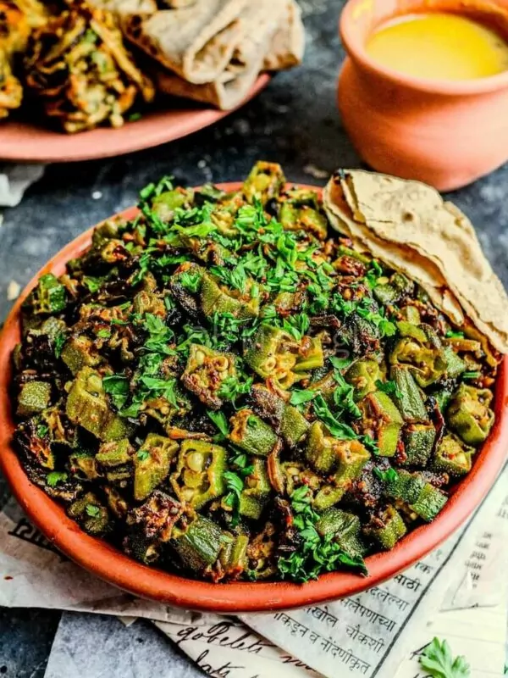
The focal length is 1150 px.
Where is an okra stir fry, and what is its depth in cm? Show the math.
Pixel: (243, 389)
Endpoints: (16, 348), (487, 433)
Size in pixels = sqrt((487 - 16)^2 + (433 - 348)^2) = 479 px
Real size ≈ 19.0 cm
Distance from the camera = focal length * real size / size in pixels = 1150 * 19.0 / 479 = 45.6 cm
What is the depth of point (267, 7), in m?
0.638
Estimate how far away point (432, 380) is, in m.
0.470
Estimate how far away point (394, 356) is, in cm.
47.2
